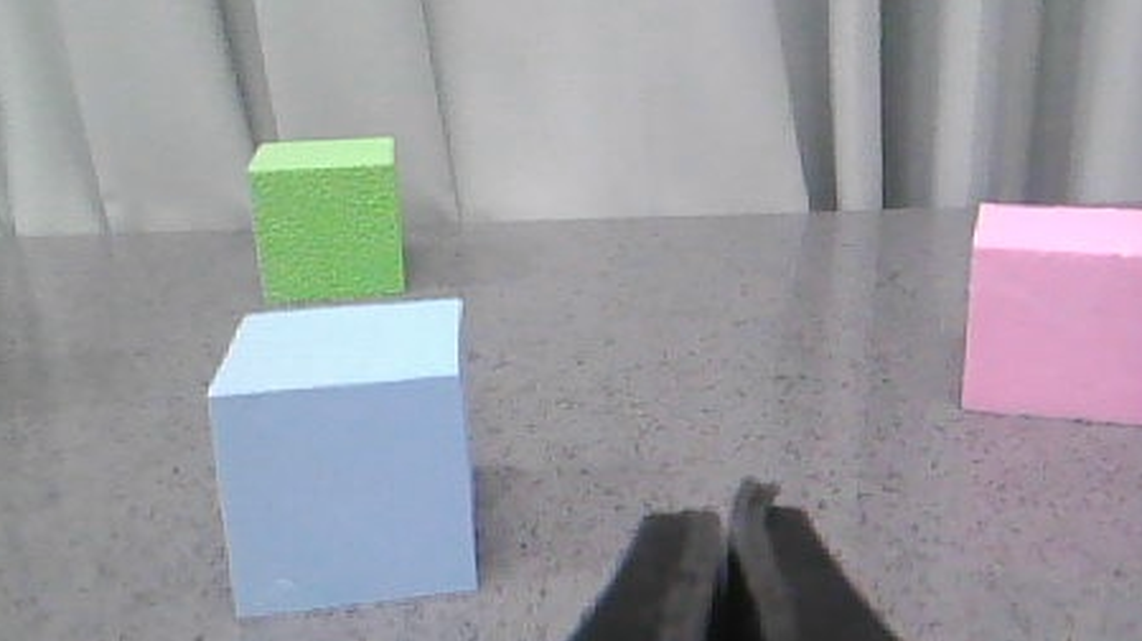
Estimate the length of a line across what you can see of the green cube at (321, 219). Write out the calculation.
Real size ≈ 6.1 cm
Edges: (256, 225), (400, 214)
Size in the image = √((400 - 256)² + (225 - 214)²) = 144 px
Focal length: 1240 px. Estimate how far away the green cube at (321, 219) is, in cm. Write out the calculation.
Depth = focal length · real size / size in the image = 1240 · 6.1 / 144 = 52.5 cm
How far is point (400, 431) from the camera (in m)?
0.311
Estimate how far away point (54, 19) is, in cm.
65.1
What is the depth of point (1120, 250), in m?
0.408
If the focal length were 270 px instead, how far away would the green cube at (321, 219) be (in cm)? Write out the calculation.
Depth = focal length · real size / size in the image = 270 · 6.1 / 144 = 11.4 cm
